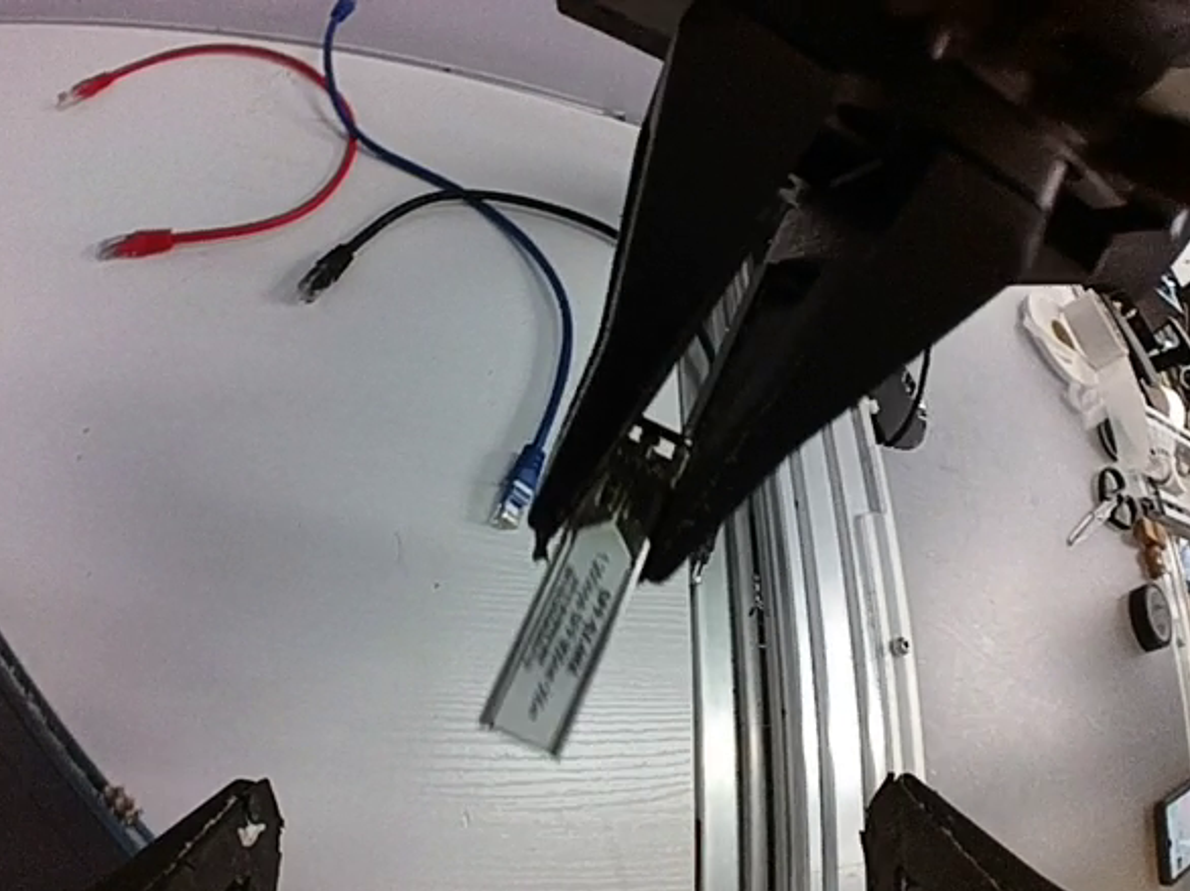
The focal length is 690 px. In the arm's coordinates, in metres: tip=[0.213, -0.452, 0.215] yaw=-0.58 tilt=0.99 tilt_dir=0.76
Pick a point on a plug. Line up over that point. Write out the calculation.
Plug: at (508, 506)
Going straight down, the gripper lands at: (414, 826)
Gap right in the picture ≈ 0.032 m
Gap up in the picture ≈ 0.150 m
Picture right, in the arm's axes = (cos(yaw), sin(yaw)) = (cos(-0.58), sin(-0.58)) = (0.836, -0.548)
Picture up, in the arm's axes = (-sin(yaw), cos(yaw)) = (0.548, 0.836)
Move = gap right × picture right + gap up × picture up = 0.032 × (0.836, -0.548) + 0.150 × (0.548, 0.836) = (0.109, 0.108) m
Target = tip + move = (0.213, -0.452) + (0.109, 0.108) = (0.322, -0.344) m
Distance to move = √(0.109² + 0.108²) = 0.153 m
Lined up before the move (within 0.02 m)? 0.153 ≥ 0.02, so no
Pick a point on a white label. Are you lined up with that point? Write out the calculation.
White label: at (567, 628)
Going straight down, the gripper lands at: (414, 826)
Gap right in the picture ≈ -0.004 m
Gap up in the picture ≈ 0.030 m
Picture right, in the arm's axes = (cos(yaw), sin(yaw)) = (cos(-0.58), sin(-0.58)) = (0.836, -0.548)
Picture up, in the arm's axes = (-sin(yaw), cos(yaw)) = (0.548, 0.836)
Move = gap right × picture right + gap up × picture up = -0.004 × (0.836, -0.548) + 0.030 × (0.548, 0.836) = (0.013, 0.027) m
Target = tip + move = (0.213, -0.452) + (0.013, 0.027) = (0.226, -0.425) m
Distance to move = √(0.013² + 0.027²) = 0.030 m
Lined up (within 0.02 m)? 0.030 ≥ 0.02, so no
